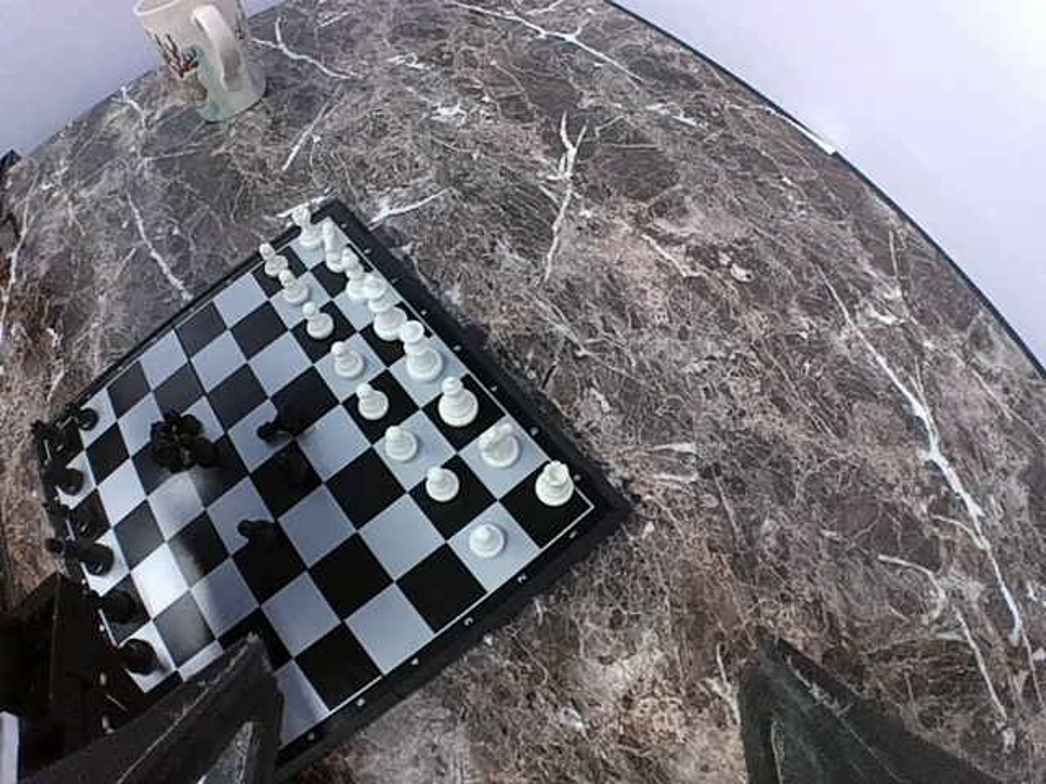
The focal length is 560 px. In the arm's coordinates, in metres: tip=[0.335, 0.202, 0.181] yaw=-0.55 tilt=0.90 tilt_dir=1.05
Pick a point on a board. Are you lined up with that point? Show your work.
Board: at (371, 595)
Where the gripper would land if it went straight down: (523, 660)
Gap right in the picture ≈ -0.072 m
Gap up in the picture ≈ 0.029 m
Picture right, in the arm's axes = (cos(yaw), sin(yaw)) = (cos(-0.55), sin(-0.55)) = (0.853, -0.523)
Picture up, in the arm's axes = (-sin(yaw), cos(yaw)) = (0.523, 0.853)
Move = gap right × picture right + gap up × picture up = -0.072 × (0.853, -0.523) + 0.029 × (0.523, 0.853) = (-0.046, 0.062) m
New position = tip + move = (0.335, 0.202) + (-0.046, 0.062) = (0.289, 0.264) m
Length of the move = √((-0.046)² + 0.062²) = 0.077 m
Lined up (within 0.02 m)? 0.077 ≥ 0.02, so no
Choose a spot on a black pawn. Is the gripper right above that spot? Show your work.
Black pawn: at (259, 531)
Where the gripper would land if it went straight down: (523, 660)
Gap right in the picture ≈ -0.131 m
Gap up in the picture ≈ 0.057 m
Picture right, in the arm's axes = (cos(yaw), sin(yaw)) = (cos(-0.55), sin(-0.55)) = (0.853, -0.523)
Picture up, in the arm's axes = (-sin(yaw), cos(yaw)) = (0.523, 0.853)
Move = gap right × picture right + gap up × picture up = -0.131 × (0.853, -0.523) + 0.057 × (0.523, 0.853) = (-0.082, 0.117) m
New position = tip + move = (0.335, 0.202) + (-0.082, 0.117) = (0.253, 0.319) m
Length of the move = √((-0.082)² + 0.117²) = 0.143 m
Lined up (within 0.02 m)? 0.143 ≥ 0.02, so no
